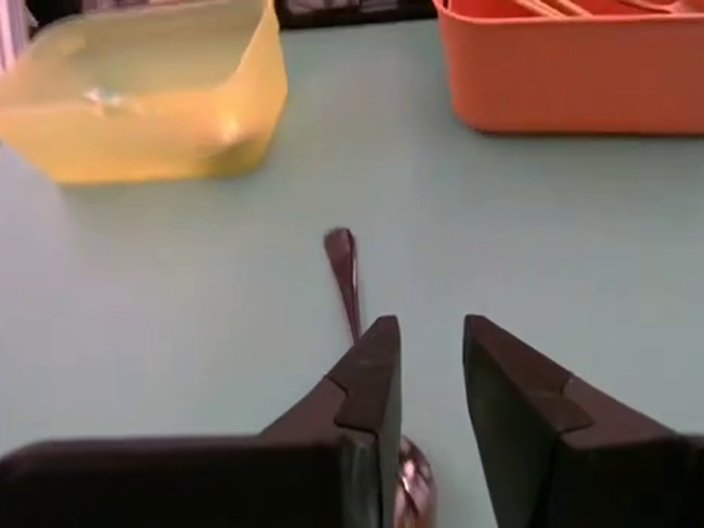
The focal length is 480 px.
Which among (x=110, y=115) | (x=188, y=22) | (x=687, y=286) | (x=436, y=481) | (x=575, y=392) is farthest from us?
(x=188, y=22)

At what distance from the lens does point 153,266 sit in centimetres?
29.2

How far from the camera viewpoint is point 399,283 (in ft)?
0.824

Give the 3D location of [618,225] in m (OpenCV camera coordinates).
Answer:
(0.144, -0.021, 0.247)

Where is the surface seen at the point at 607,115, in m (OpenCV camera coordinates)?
(0.149, -0.087, 0.266)

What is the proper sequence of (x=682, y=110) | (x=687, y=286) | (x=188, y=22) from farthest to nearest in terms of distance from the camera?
(x=188, y=22)
(x=682, y=110)
(x=687, y=286)

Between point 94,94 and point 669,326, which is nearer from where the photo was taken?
point 669,326

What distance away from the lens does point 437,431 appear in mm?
201

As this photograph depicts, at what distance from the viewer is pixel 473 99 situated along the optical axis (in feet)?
0.937

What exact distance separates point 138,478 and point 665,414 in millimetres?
214

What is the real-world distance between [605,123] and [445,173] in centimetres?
9.9

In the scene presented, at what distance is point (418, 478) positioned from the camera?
0.584ft

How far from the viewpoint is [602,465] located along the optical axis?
49 mm

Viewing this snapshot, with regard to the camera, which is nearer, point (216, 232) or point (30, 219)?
point (216, 232)

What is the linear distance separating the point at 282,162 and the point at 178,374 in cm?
15.9

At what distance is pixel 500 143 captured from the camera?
11.92 inches

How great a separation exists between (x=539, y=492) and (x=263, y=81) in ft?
1.015

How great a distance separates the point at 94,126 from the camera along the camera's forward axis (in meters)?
0.316

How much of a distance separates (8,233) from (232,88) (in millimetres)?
190

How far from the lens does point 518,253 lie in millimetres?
249

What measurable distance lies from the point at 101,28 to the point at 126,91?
5.1cm

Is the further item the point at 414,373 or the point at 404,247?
the point at 404,247

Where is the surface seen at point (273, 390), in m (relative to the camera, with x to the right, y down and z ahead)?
(-0.037, 0.060, 0.227)
